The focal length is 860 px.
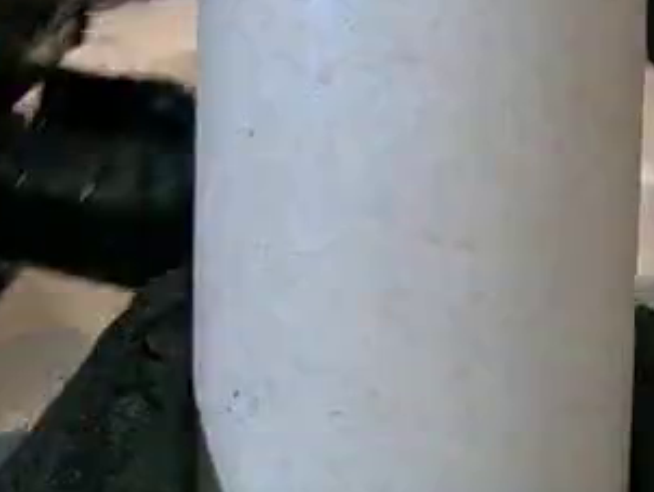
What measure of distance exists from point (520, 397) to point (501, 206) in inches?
0.60

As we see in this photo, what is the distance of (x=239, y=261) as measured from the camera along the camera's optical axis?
0.239 feet

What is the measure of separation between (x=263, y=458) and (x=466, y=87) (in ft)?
0.111

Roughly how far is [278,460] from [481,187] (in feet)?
0.090

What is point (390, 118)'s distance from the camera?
65mm

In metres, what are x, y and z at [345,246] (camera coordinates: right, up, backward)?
(0.001, 0.000, -0.067)

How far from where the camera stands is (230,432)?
7.2cm

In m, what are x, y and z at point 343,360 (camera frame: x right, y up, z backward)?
(0.001, -0.009, -0.067)

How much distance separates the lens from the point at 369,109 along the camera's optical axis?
6.6cm

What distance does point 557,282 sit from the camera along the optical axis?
6.9 centimetres

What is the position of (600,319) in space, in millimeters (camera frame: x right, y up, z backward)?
(23, -6, -72)

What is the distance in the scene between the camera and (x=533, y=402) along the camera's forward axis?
0.069 m

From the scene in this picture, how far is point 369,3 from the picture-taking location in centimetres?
6.5

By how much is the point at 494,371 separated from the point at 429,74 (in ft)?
0.077

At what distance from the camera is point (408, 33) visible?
65mm

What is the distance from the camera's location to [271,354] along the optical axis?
70 millimetres

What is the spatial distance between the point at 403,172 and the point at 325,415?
2.0 centimetres
